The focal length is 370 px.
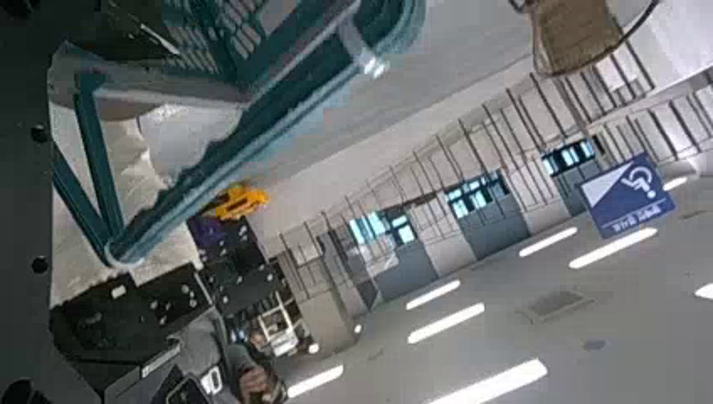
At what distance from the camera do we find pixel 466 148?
4.55 meters

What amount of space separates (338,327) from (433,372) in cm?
265.0

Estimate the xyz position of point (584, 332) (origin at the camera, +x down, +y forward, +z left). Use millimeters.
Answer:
(1143, 3272, -2036)

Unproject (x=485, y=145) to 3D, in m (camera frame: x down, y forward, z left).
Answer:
(-0.750, 4.499, -1.557)

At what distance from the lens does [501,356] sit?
3623 mm

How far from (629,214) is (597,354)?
3.993 ft

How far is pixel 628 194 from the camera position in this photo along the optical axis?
10.310ft

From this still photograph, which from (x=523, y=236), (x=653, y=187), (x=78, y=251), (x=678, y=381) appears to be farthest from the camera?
(x=523, y=236)

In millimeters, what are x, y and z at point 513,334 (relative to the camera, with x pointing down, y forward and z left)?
(1394, 3949, -1682)

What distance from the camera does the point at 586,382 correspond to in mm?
2622

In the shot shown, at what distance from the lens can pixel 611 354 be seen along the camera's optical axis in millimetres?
2797

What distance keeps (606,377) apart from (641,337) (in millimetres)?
534

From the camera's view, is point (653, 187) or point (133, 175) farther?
point (653, 187)

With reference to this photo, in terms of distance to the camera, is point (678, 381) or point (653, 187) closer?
point (678, 381)

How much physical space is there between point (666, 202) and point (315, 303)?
506.8 centimetres

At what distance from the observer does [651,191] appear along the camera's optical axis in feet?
10.28

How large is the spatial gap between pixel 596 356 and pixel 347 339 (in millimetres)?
4223

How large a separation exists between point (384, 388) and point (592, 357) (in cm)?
228.2

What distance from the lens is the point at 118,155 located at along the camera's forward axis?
4.048 feet

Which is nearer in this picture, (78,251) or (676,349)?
(78,251)

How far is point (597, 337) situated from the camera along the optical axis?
10.138ft

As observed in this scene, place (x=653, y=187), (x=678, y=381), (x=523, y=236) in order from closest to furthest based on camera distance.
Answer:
(x=678, y=381), (x=653, y=187), (x=523, y=236)

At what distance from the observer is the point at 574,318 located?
11.826ft
